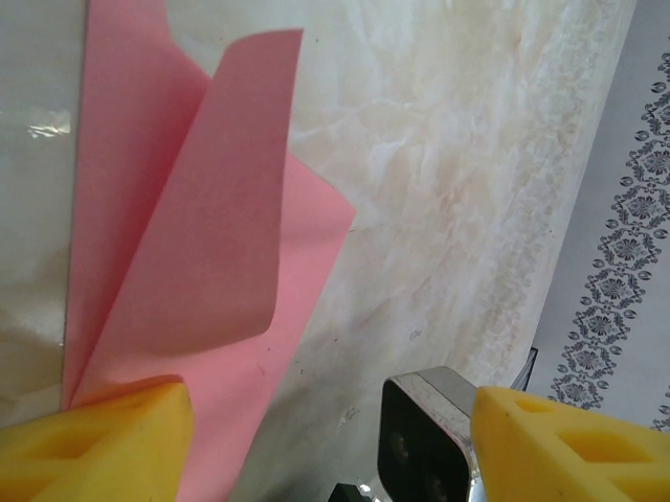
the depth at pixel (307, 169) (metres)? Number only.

0.108

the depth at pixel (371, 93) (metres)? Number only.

0.121

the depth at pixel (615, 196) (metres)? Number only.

0.554

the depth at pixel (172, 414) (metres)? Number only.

0.084

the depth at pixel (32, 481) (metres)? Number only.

0.058

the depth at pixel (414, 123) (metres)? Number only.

0.146

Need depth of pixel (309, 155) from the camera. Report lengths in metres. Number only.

0.108

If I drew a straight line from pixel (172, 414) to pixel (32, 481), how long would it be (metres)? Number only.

0.028

